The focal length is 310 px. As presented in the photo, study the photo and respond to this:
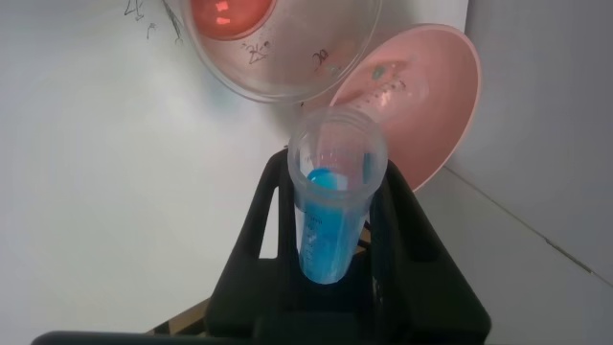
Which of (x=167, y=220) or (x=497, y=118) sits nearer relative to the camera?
(x=167, y=220)

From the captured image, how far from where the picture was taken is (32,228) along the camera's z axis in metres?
0.222

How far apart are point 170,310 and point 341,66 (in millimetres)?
316

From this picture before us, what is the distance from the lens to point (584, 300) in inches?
12.81

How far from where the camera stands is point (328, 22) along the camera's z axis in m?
0.235

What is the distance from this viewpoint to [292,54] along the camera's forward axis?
23.7 centimetres

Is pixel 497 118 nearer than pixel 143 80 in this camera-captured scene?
No

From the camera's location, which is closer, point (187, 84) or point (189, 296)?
point (187, 84)

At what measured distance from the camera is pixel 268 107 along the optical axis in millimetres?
254

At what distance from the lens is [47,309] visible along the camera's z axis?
0.878ft

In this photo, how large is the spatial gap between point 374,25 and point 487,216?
29.7cm

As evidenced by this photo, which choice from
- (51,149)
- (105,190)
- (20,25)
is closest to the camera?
(20,25)

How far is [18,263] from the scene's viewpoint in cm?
23.3

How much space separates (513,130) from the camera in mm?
308

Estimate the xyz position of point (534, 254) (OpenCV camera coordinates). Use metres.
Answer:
(0.269, 0.092, 0.359)

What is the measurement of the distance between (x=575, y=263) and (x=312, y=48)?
33.9 cm

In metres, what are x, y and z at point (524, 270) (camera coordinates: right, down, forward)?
(0.277, 0.119, 0.387)

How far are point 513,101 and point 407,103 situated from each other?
103 millimetres

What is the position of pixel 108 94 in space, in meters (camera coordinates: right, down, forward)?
(-0.124, -0.052, 0.196)

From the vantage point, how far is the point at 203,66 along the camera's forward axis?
0.699ft

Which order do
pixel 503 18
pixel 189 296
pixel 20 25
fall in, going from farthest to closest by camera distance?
1. pixel 189 296
2. pixel 503 18
3. pixel 20 25

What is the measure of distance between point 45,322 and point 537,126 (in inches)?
18.89

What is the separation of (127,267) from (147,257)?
1.9cm
